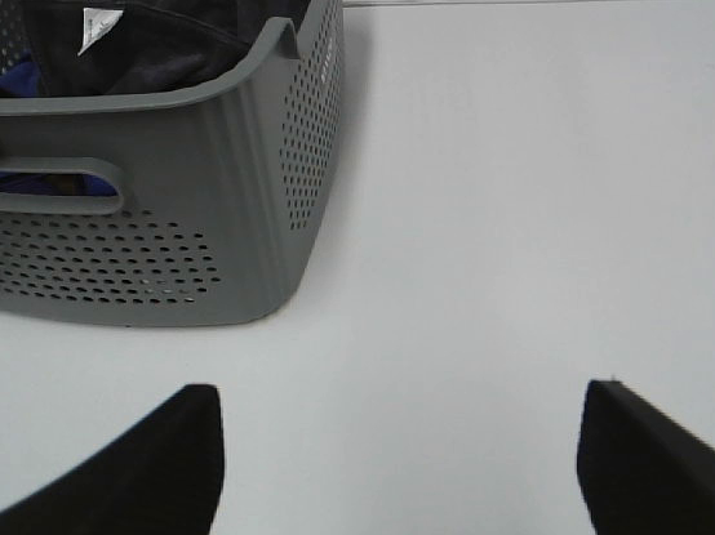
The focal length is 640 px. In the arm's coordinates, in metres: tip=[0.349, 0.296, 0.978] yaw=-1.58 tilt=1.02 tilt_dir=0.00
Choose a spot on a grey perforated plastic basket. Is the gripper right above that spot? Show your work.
Grey perforated plastic basket: pixel (185, 226)
Going straight down, the gripper lands: below the picture
Error right in the picture ≈ -0.113 m
Error up in the picture ≈ 0.174 m
Picture right, in the arm's axes = (cos(yaw), sin(yaw)) = (cos(-1.58), sin(-1.58)) = (-0.009, -1.000)
Picture up, in the arm's axes = (-sin(yaw), cos(yaw)) = (1.000, -0.009)
Move = error right * picture right + error up * picture up = -0.113 * (-0.009, -1.000) + 0.174 * (1.000, -0.009) = (0.175, 0.111) m
New position = tip + move = (0.349, 0.296) + (0.175, 0.111) = (0.524, 0.407) m
Distance to move = sqrt(0.175^2 + 0.111^2) = 0.207 m
Lined up (within 0.02 m)? 0.207 >= 0.02, so no
